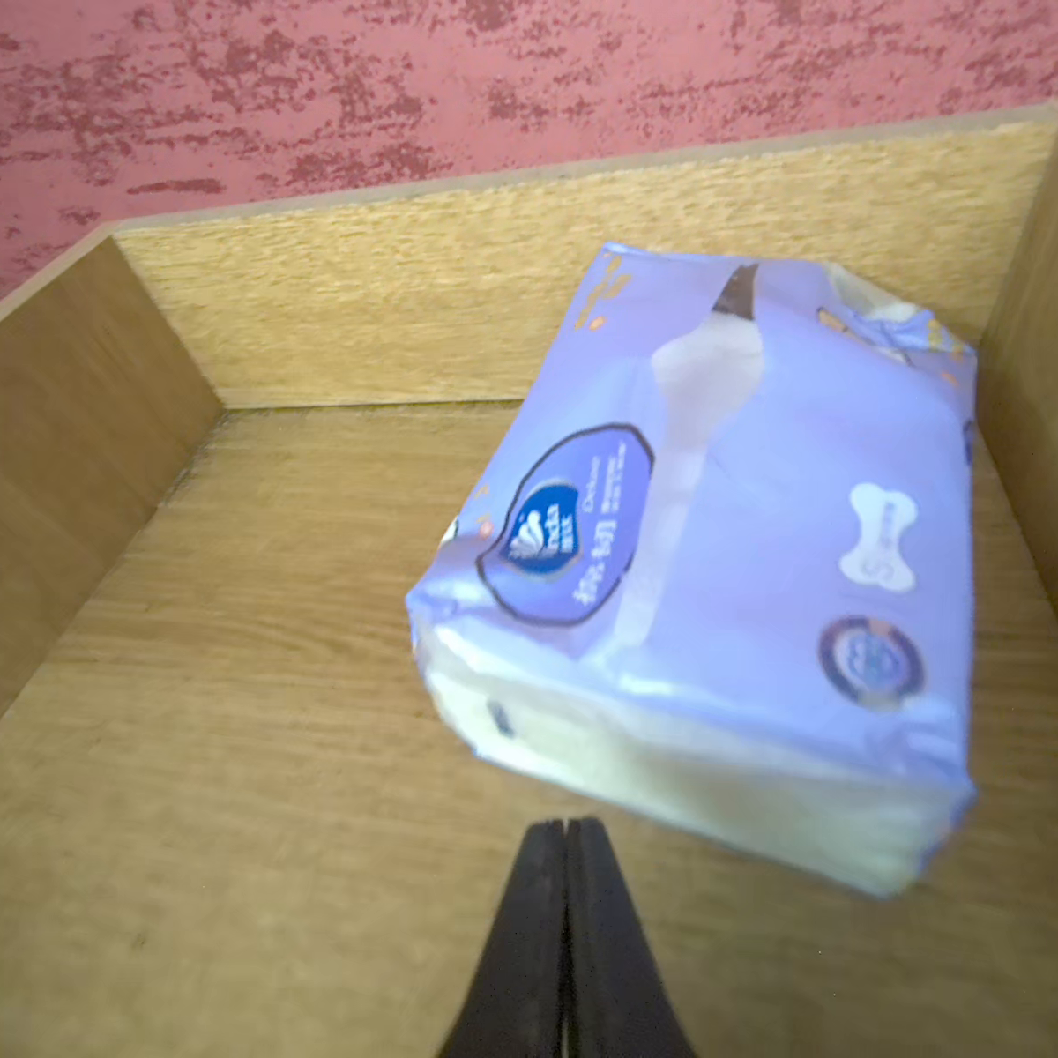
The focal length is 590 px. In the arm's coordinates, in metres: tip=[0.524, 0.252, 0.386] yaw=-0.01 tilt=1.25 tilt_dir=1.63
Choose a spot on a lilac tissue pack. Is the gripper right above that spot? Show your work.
Lilac tissue pack: pixel (694, 592)
Spot straight below the gripper: (598, 926)
Error right in the picture ≈ 0.026 m
Error up in the picture ≈ 0.034 m
Picture right, in the arm's axes = (cos(yaw), sin(yaw)) = (cos(-0.01), sin(-0.01)) = (1.000, -0.010)
Picture up, in the arm's axes = (-sin(yaw), cos(yaw)) = (0.010, 1.000)
Move = error right × picture right + error up × picture up = 0.026 × (1.000, -0.010) + 0.034 × (0.010, 1.000) = (0.026, 0.034) m
Target = tip + move = (0.524, 0.252) + (0.026, 0.034) = (0.550, 0.286) m
Length of the move = √(0.026² + 0.034²) = 0.043 m
Lined up (within 0.02 m)? 0.043 ≥ 0.02, so no
